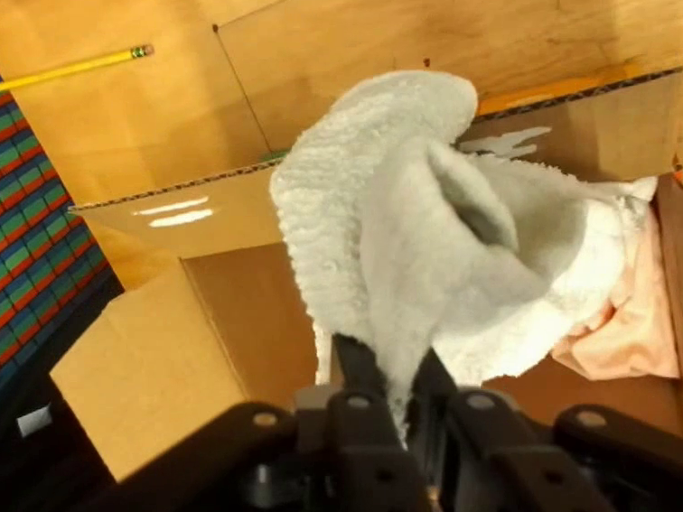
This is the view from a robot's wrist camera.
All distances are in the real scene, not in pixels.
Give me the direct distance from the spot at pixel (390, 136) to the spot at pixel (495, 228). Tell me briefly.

About 0.036 metres, straight-line.

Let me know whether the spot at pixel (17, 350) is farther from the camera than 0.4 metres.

yes

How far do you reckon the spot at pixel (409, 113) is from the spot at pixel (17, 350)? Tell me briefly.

I get 0.823 metres.

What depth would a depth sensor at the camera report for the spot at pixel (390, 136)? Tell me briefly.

Around 0.180 metres.

